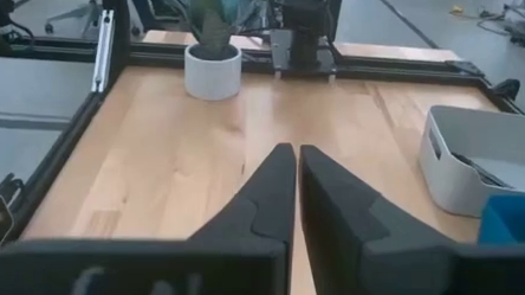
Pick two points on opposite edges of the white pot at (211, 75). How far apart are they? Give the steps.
Real size ≈ 9.7 cm
Opposite edges: (185, 72), (240, 72)
Size in the image = 240 − 185 = 55 px
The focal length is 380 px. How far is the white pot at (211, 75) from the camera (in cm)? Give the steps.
Depth = focal length × real size / size in the image = 380 × 9.7 / 55 = 67.0 cm
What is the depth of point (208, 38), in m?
0.637
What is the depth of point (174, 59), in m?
0.755
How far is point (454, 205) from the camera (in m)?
0.461
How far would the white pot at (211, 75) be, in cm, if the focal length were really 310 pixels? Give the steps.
Depth = focal length × real size / size in the image = 310 × 9.7 / 55 = 54.7 cm
